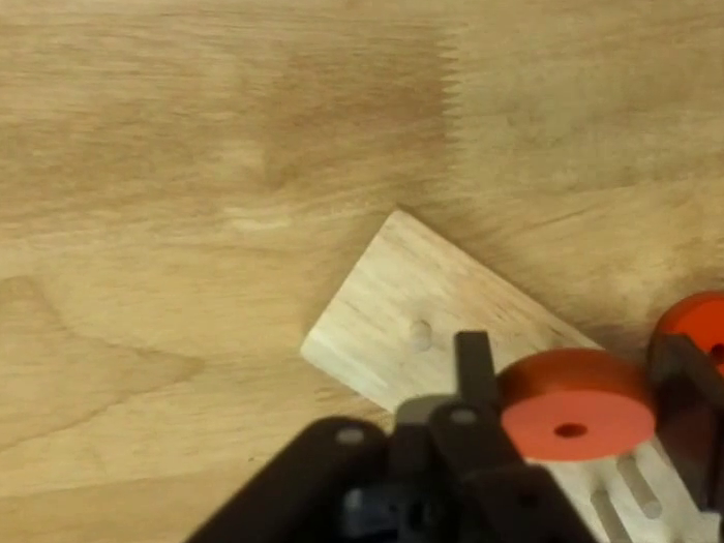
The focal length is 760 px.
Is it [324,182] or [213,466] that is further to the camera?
[213,466]

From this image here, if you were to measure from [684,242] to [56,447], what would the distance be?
0.209 metres

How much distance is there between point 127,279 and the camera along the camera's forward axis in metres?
0.238

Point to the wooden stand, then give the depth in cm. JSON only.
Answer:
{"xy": [388, 295], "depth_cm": 23.5}

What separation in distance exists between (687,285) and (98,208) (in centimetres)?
18.2

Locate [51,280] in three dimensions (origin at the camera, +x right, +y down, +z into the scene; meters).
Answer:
(-0.093, 0.003, 0.238)

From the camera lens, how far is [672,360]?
0.485 ft

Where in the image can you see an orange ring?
(578, 419)

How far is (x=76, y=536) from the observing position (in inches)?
10.15

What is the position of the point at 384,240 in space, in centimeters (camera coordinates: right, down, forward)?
(0.7, -0.9, 23.2)

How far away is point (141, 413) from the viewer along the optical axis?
0.811 ft

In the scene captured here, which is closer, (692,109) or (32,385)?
(692,109)

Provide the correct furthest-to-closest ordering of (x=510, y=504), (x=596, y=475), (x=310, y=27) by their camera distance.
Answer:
1. (x=596, y=475)
2. (x=310, y=27)
3. (x=510, y=504)

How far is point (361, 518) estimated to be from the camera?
114 millimetres

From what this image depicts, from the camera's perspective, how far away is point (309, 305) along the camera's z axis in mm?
238

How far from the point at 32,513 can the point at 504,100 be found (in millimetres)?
200

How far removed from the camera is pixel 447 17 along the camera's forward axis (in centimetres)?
21.7

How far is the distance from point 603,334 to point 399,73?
0.338ft

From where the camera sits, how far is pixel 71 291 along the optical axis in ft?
0.784
